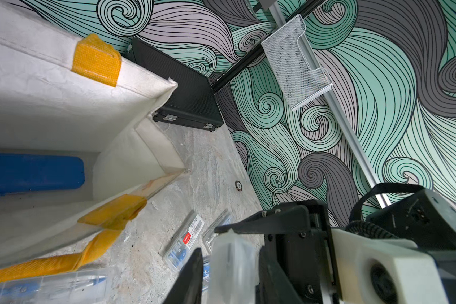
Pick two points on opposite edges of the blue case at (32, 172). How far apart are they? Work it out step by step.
Actual size ≈ 4.9 cm
Opposite edges: (32, 154), (32, 191)
Size in pixels = 191 - 154 = 37 px
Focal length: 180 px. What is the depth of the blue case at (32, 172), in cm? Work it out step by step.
Distance = focal length * actual size / size in pixels = 180 * 4.9 / 37 = 23.8 cm
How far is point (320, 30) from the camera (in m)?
0.654
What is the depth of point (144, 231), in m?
0.351
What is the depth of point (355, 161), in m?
0.643
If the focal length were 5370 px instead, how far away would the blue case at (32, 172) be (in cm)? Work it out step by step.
Distance = focal length * actual size / size in pixels = 5370 * 4.9 / 37 = 711.2 cm
